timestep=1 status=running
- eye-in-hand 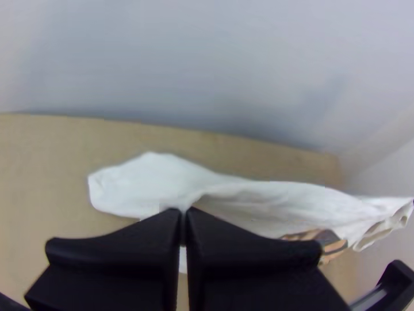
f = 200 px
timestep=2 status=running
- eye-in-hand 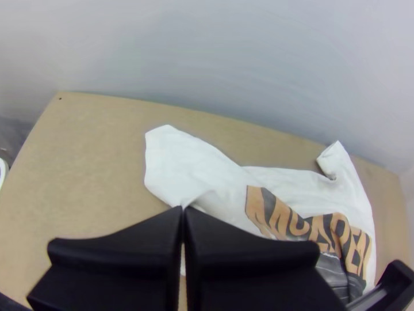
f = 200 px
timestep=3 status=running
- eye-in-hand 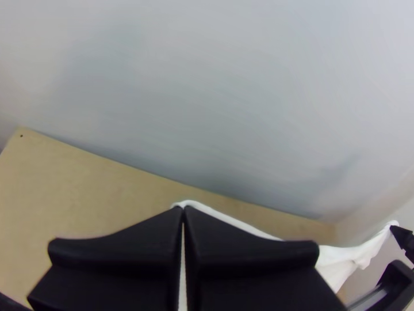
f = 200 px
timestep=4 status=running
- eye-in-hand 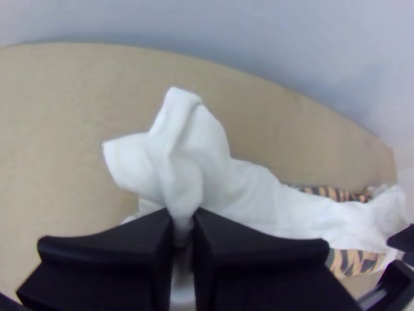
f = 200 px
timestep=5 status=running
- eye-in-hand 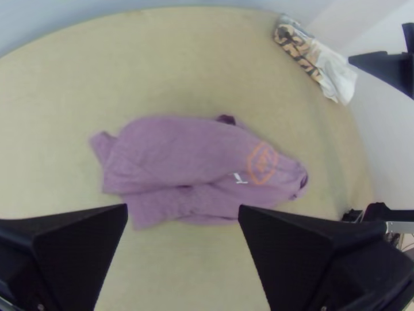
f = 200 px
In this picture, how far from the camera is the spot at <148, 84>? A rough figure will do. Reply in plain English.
13 inches from the camera.
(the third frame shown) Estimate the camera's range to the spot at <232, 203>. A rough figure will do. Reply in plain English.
20 inches from the camera.
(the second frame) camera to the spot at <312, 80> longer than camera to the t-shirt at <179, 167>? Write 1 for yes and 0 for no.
1
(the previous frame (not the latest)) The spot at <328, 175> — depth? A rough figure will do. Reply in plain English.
Approximately 12 inches.
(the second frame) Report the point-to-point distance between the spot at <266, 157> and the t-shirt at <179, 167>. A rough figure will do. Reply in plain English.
7 inches
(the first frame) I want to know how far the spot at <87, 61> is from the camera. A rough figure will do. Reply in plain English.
11 inches from the camera.
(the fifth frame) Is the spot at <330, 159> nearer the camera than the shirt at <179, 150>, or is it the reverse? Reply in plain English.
Looks like the shirt at <179, 150>.
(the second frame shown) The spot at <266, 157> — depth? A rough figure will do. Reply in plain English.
Looks like 15 inches.
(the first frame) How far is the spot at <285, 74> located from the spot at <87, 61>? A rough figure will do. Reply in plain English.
16 inches
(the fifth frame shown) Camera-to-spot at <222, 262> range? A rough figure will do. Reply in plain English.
Looks like 12 inches.
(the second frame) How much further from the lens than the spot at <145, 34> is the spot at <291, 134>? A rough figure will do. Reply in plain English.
7 inches farther.
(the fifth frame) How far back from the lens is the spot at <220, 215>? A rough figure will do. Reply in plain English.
The spot at <220, 215> sits about 12 inches away.
